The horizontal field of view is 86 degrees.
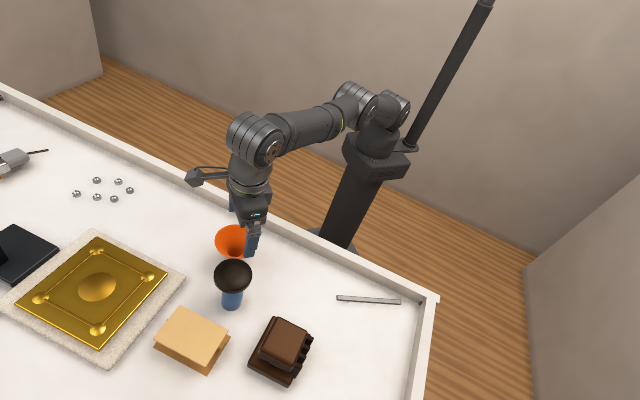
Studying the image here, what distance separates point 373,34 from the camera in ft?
6.506

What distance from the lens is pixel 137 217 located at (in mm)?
987

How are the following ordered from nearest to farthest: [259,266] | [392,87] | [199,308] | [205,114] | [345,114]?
1. [345,114]
2. [199,308]
3. [259,266]
4. [392,87]
5. [205,114]

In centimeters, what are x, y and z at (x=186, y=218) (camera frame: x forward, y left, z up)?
(102.9, 40.2, -5.6)

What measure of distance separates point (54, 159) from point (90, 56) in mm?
1885

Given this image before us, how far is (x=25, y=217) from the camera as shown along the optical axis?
2.951 ft

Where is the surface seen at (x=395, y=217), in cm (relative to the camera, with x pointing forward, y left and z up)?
(238.3, -52.7, -12.2)

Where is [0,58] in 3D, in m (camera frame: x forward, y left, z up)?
(1.947, 1.821, 0.806)

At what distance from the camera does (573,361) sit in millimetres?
1594

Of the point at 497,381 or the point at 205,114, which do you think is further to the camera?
the point at 205,114

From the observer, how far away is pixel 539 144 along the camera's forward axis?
2.022 m

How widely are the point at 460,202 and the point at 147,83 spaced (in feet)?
8.440

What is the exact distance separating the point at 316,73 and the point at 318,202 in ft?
2.793

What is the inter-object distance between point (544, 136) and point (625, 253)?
743 millimetres

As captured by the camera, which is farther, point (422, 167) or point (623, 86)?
point (422, 167)

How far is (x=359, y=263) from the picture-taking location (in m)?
1.023

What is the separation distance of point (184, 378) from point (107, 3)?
2.834m

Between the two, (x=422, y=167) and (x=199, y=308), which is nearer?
(x=199, y=308)

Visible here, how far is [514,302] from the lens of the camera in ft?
6.977

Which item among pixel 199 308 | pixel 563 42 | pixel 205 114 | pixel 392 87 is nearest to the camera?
pixel 199 308

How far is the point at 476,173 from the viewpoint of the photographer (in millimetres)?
2274

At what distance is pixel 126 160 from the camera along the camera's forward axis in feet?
3.685

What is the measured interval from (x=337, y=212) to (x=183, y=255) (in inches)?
30.35
